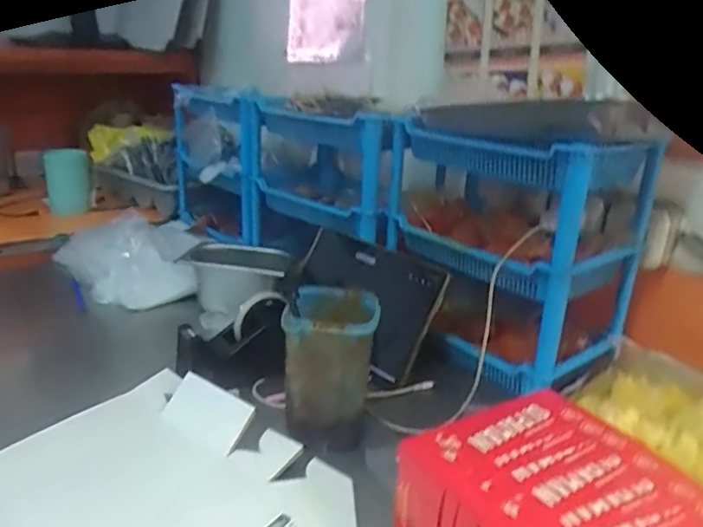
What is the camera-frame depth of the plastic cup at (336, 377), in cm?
62.4
